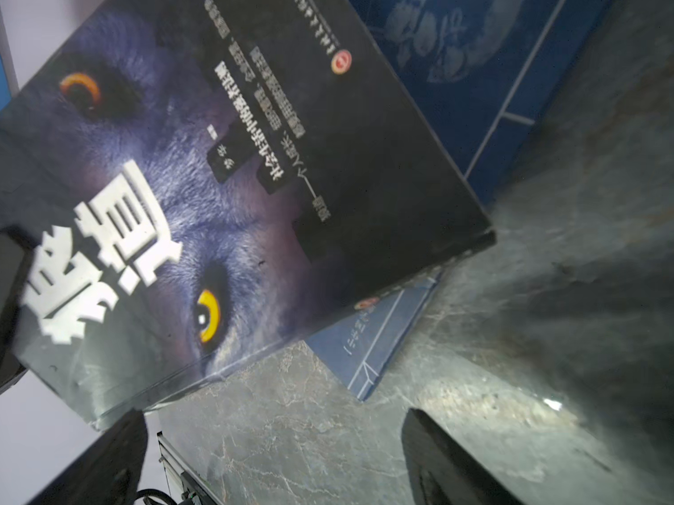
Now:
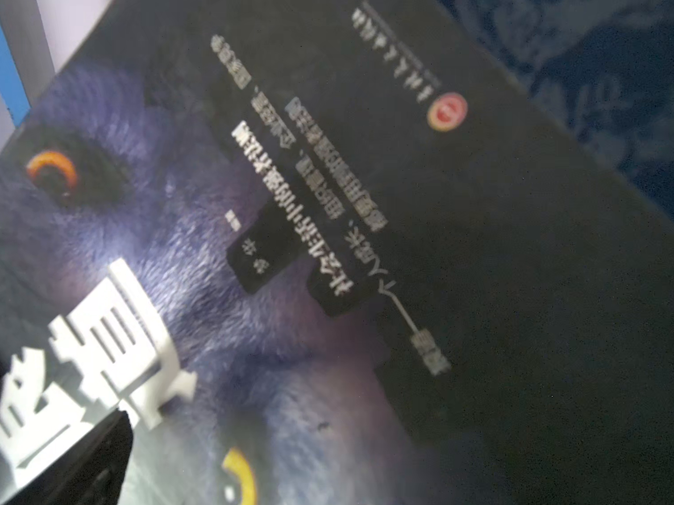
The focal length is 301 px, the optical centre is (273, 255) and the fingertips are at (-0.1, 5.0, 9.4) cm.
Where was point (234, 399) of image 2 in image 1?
[207, 256]
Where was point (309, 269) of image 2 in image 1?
[259, 164]
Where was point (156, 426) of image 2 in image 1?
[152, 283]
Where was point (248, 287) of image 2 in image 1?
[220, 178]
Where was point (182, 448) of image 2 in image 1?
[170, 296]
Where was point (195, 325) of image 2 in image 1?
[183, 208]
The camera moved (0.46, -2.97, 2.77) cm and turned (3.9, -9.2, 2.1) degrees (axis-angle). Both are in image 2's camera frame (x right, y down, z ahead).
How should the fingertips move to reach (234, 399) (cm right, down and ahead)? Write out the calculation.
Match in image 1: (207, 256)
Lens distortion: small
Without the rotation = (207, 256) rotated by (-3.9, 9.2, -2.1) degrees = (257, 278)
Disparity in y = 278 - 399 = -121 px
Pixels from centre = 278 - 255 = 23 px
Depth = (focal length · move down - pixels from centre · move ahead) / disparity = (301 · (-2.97) - 23 · 2.77) / (-121) = (-893.97 - 63.71) / (-121) = -957.68 / (-121) = 7.9 cm
Right of the camera ≈ -1.0 cm
Down from the camera ≈ 3.6 cm
From the fingertips = (right, down, depth) - fingertips = (-1.0, 3.6, 7.9) - (-0.1, 5.0, 9.4) = (-0.9, -1.4, -1.5) cm
Would the fingertips close on that exact spot? no
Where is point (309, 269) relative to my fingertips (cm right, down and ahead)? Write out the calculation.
Match in image 1: (259, 164)
Lens distortion: small, but non-square pixels can throw off triangulation
Depth by eye ≈ 7.6 cm
Right of the camera = (x - centre x) · depth / focal length = (309 - 273) · 7.6 / 301 = 0.9 cm
Down from the camera = (y - centre y) · depth / focal length = (269 - 255) · 7.6 / 301 = 0.4 cm
From the fingertips = (right, down, depth) - fingertips = (0.9, 0.4, 7.6) - (-0.1, 5.0, 9.4) = (1.0, -4.6, -1.8) cm
Would the fingertips close on that exact spot? no
